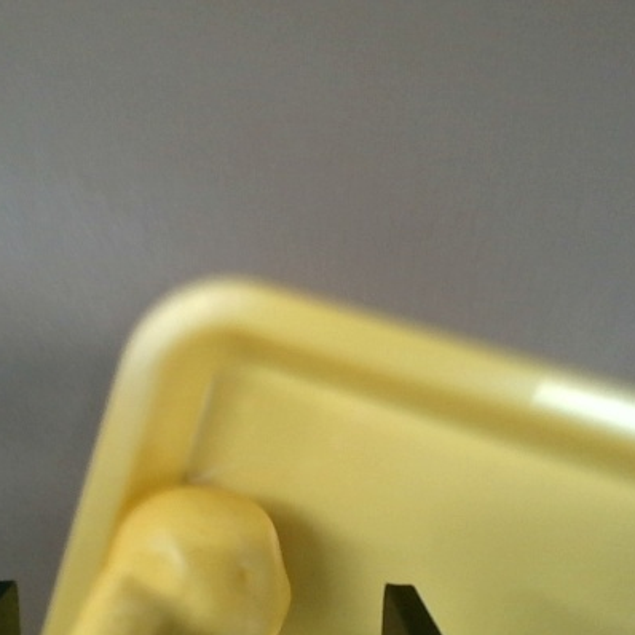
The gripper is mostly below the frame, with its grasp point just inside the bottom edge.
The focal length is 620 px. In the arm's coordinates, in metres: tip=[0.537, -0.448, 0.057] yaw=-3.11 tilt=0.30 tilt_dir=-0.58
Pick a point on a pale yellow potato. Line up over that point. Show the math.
Pale yellow potato: pixel (181, 631)
Going straight down, the gripper lands at: (234, 594)
Error right in the picture ≈ -0.016 m
Error up in the picture ≈ -0.010 m
Picture right, in the arm's axes = (cos(yaw), sin(yaw)) = (cos(-3.11), sin(-3.11)) = (-1.000, -0.032)
Picture up, in the arm's axes = (-sin(yaw), cos(yaw)) = (0.032, -1.000)
Move = error right · picture right + error up · picture up = -0.016 · (-1.000, -0.032) + (-0.010) · (0.032, -1.000) = (0.016, 0.011) m
Goal = tip + move = (0.537, -0.448) + (0.016, 0.011) = (0.553, -0.437) m
Distance to move = √(0.016² + 0.011²) = 0.019 m
Already lined up (within 0.02 m)? 0.019 < 0.02, so yes
